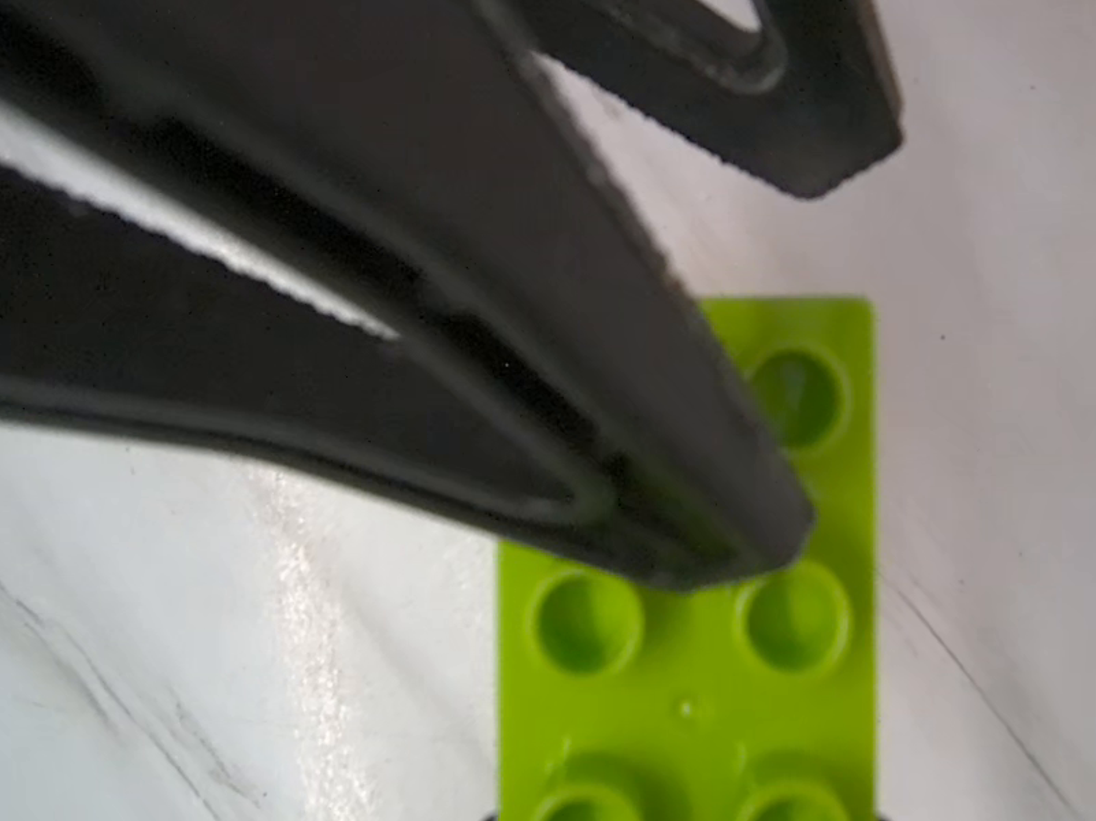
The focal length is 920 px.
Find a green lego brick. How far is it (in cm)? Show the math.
Position in the image: (688, 710)
Edge pixels: (500, 712), (873, 712)
Apparent size = 873 − 500 = 373 px
Physical size ≈ 3.0 cm
Depth = focal length × physical size / apparent size = 920 × 3.0 / 373 = 7.4 cm
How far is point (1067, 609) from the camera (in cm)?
20.9
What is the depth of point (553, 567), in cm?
7.5
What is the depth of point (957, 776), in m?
0.210
